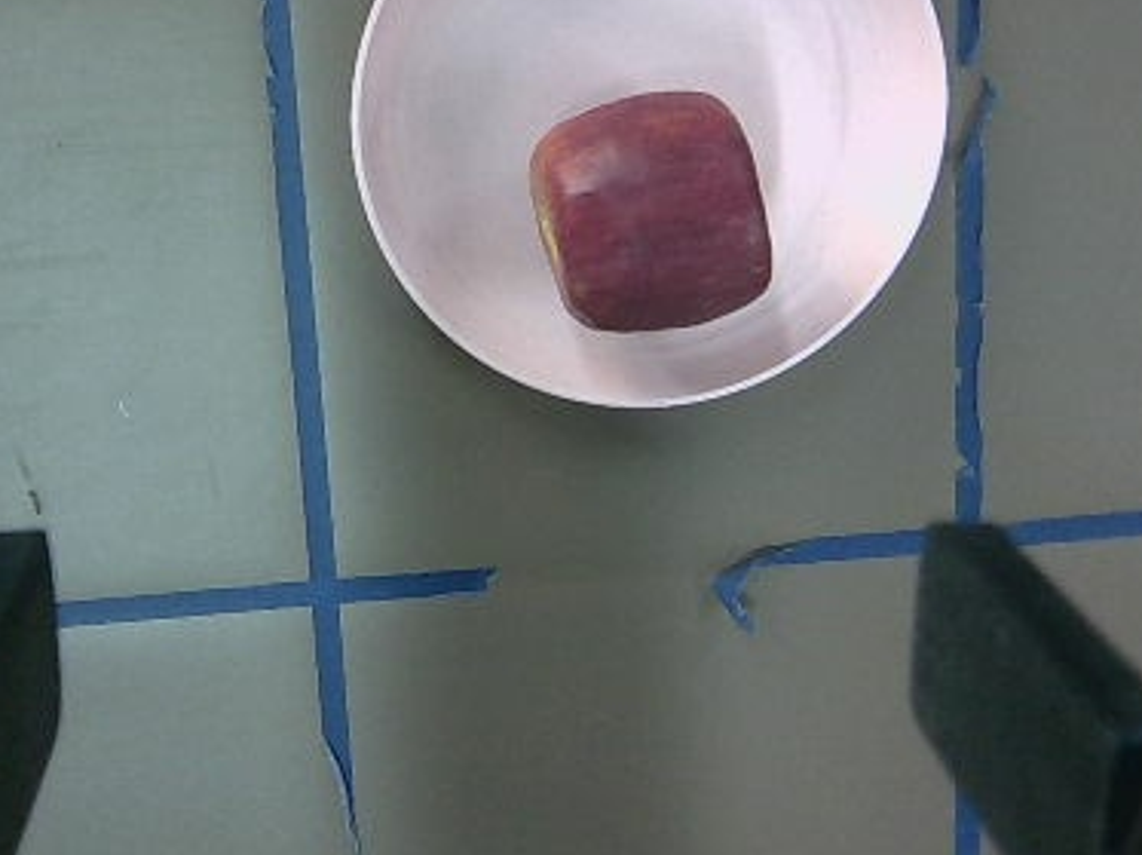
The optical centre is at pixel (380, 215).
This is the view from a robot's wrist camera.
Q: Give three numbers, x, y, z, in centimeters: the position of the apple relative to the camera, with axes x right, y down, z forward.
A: 7.8, -1.0, 42.4
